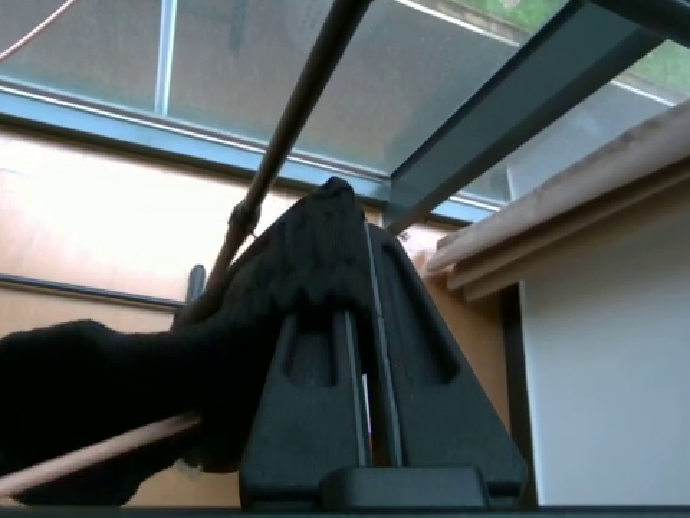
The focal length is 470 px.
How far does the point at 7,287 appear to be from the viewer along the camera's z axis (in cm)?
108.8

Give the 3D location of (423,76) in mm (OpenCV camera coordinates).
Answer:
(190, -444, 1152)

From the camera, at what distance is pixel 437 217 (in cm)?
163.4

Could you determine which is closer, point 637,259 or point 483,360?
point 637,259

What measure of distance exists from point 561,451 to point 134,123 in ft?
4.974

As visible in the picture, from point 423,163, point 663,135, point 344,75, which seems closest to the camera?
point 663,135

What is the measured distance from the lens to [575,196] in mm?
1103

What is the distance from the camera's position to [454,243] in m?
1.468

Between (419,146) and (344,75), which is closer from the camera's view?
(344,75)

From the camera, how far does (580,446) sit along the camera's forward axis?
51.28 inches

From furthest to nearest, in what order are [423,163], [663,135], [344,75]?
1. [423,163]
2. [344,75]
3. [663,135]

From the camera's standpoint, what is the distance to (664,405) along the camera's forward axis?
113.0 cm

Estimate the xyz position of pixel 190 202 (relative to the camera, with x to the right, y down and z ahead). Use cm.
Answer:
(-45.0, -16.5, 133.4)

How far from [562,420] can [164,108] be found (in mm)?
1422

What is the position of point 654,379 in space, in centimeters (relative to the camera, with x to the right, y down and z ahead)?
(74.3, 28.9, 116.1)

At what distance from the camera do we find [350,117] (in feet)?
4.232

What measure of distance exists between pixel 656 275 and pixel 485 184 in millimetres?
561

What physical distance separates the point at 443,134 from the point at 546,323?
66.7 cm

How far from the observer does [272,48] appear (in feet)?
3.467

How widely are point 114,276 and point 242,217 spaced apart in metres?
0.838

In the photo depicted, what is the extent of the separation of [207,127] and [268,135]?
175mm

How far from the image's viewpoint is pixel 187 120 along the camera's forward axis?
1.302 meters

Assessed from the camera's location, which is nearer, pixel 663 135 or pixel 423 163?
pixel 663 135
